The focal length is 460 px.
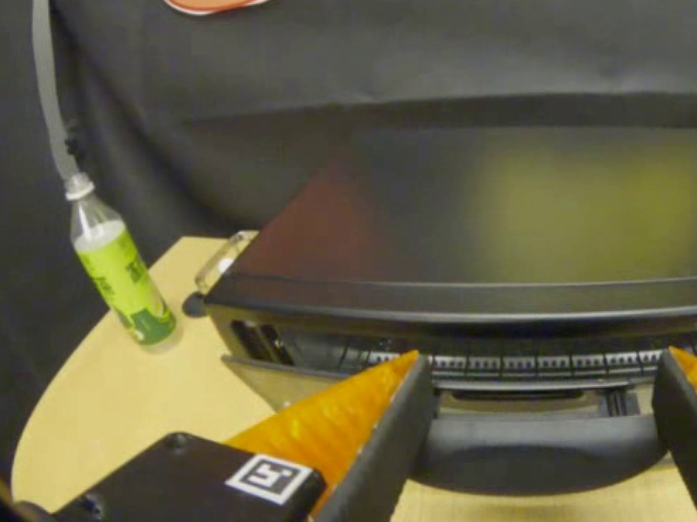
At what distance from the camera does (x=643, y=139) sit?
0.850 feet

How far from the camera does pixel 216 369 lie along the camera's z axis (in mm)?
424

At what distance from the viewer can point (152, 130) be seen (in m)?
0.616

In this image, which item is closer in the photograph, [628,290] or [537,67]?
[628,290]

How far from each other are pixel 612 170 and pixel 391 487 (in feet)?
0.735

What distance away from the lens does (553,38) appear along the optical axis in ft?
1.340

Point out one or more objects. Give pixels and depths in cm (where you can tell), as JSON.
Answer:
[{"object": "wire rack", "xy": [531, 365]}, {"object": "green label", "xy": [121, 272]}, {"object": "black toaster oven", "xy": [546, 222], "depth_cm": 19.5}]

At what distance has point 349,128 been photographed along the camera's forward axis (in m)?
0.529

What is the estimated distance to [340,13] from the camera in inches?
18.50

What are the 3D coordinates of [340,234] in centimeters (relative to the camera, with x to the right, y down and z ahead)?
(-0.4, -1.4, 22.3)

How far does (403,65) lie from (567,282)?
0.410 meters

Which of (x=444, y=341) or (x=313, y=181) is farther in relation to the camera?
(x=313, y=181)

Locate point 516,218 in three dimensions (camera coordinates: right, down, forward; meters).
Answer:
(0.077, -0.022, 0.204)

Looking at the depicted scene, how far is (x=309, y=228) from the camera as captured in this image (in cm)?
23.3

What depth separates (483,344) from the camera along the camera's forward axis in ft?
0.520

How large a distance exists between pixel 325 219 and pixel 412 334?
0.096 m

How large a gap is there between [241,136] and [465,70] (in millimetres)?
300

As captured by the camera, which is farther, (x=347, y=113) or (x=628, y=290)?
(x=347, y=113)
